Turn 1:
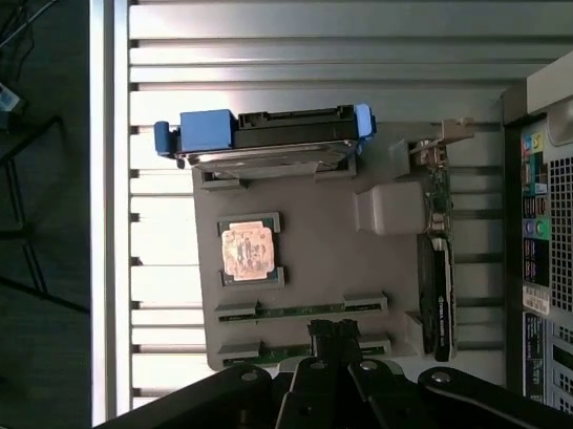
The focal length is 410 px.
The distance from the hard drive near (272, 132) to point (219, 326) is 8.4 inches.
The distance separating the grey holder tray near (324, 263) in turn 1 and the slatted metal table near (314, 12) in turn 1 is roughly 9.0 inches.
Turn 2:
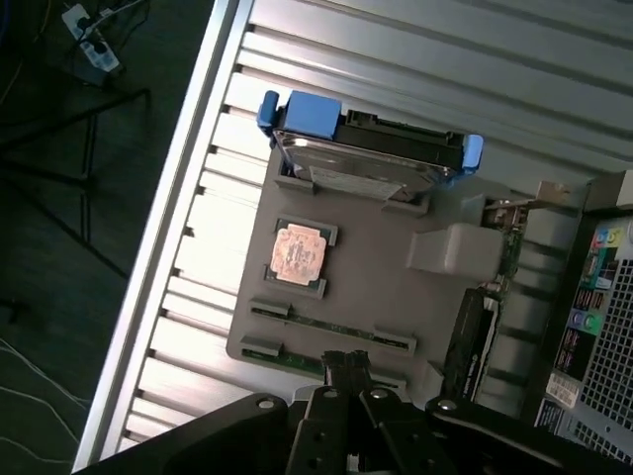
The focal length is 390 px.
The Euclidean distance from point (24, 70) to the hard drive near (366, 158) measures 58.3 inches.
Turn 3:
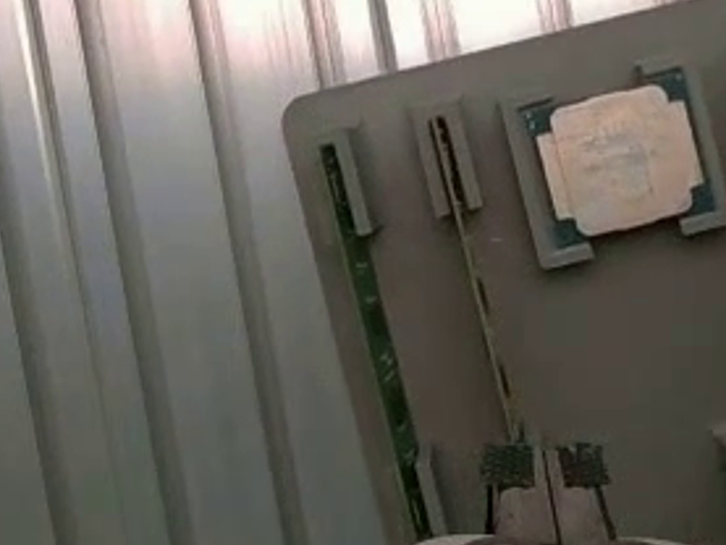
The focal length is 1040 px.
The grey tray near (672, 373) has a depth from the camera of 13.5 inches.
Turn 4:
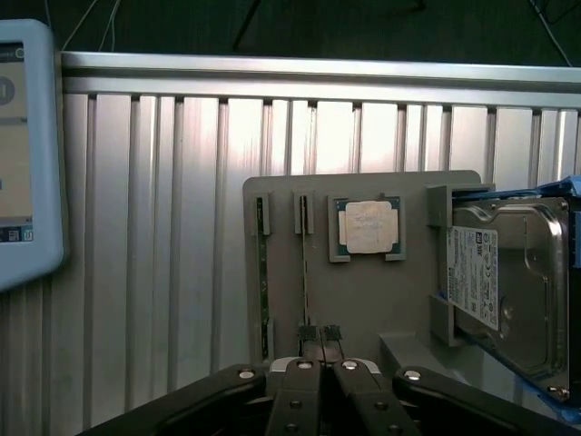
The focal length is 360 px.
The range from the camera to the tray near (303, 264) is 12.1 inches.
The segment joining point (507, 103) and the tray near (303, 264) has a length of 9.1 inches.
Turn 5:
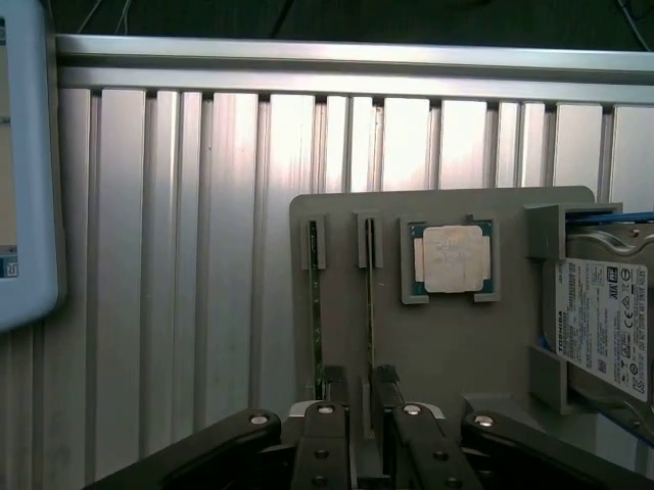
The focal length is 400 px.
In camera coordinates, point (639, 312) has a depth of 7.1 inches.
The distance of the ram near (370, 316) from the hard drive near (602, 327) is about 5.0 inches.
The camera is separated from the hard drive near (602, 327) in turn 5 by 8.1 inches.
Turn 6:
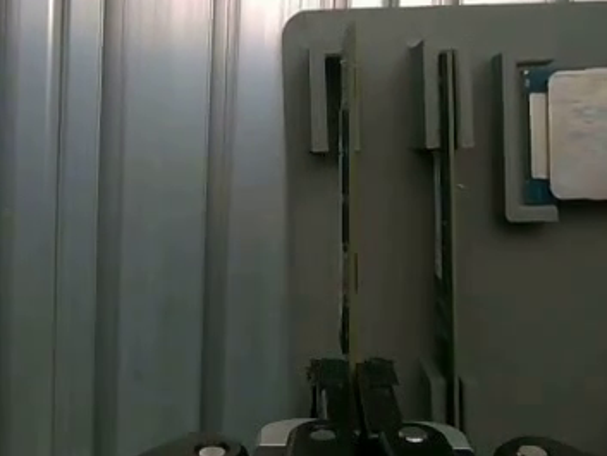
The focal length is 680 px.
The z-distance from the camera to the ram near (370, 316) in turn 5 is 10.2 inches.
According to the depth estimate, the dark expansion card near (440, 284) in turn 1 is 11.4 inches from the camera.
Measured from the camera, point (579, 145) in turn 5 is 10.9 inches away.
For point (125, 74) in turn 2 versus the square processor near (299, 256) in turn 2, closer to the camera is the square processor near (299, 256) in turn 2.
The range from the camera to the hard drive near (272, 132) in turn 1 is 8.6 inches.
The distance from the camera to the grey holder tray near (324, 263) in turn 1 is 14.3 inches.
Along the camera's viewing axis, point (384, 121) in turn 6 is 9.2 inches out.
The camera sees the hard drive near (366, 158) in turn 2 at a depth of 8.2 inches.
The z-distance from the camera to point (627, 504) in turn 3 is 13.7 inches.
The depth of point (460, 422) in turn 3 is 13.9 inches.
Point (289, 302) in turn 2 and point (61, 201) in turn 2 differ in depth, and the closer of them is point (289, 302) in turn 2.
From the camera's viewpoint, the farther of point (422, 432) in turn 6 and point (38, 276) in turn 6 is point (38, 276) in turn 6.
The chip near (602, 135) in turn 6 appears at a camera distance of 8.7 inches.
